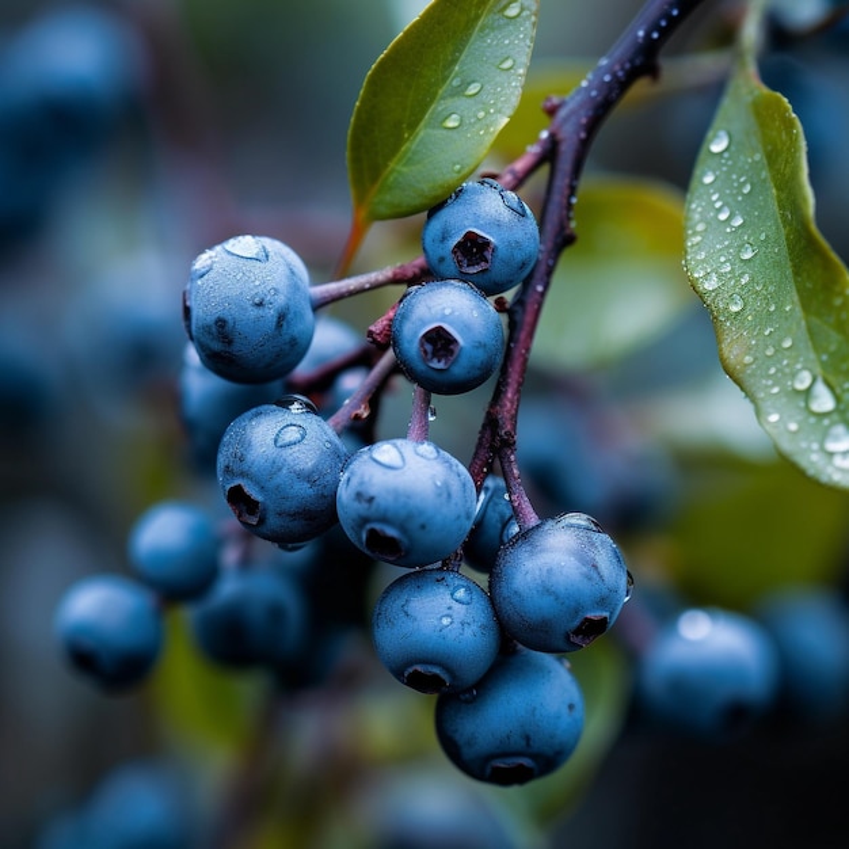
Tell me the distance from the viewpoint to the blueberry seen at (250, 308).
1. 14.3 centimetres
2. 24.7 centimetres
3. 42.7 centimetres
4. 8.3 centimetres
1
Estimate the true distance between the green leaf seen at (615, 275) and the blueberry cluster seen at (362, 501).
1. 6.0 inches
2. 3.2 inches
2
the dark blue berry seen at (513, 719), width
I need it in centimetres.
1.3 centimetres
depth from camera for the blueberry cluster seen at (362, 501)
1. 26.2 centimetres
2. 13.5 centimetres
2
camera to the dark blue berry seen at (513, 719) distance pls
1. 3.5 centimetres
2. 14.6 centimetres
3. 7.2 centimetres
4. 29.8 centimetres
2
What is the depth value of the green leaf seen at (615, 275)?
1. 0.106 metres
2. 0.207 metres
2
